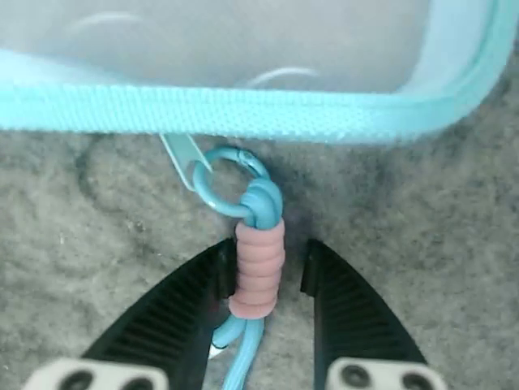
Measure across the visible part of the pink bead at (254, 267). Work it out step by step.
True span ≈ 1.4 cm
Opposite edges: (237, 266), (281, 270)
Span in the image = √((281 - 237)² + (270 - 266)²) = 44 px
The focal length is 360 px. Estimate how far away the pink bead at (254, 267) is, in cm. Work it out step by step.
Depth = focal length × true span / span in the image = 360 × 1.4 / 44 = 11.5 cm
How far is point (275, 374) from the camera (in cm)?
13.6
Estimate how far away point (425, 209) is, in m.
0.119
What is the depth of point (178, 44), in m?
0.103
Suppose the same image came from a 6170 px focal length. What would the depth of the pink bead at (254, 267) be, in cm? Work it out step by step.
Depth = focal length × true span / span in the image = 6170 × 1.4 / 44 = 196.3 cm
